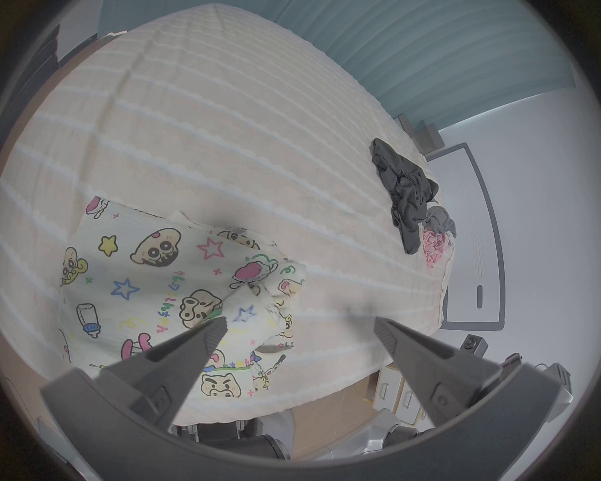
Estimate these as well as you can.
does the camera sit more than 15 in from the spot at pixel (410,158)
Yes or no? yes
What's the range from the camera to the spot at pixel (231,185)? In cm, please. around 22.5 cm
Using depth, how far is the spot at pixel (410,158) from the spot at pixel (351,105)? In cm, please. around 56.1 cm
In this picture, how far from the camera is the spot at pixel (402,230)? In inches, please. around 20.1 in
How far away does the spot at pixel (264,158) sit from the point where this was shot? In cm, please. around 26.6 cm
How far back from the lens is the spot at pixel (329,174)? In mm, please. around 357 mm
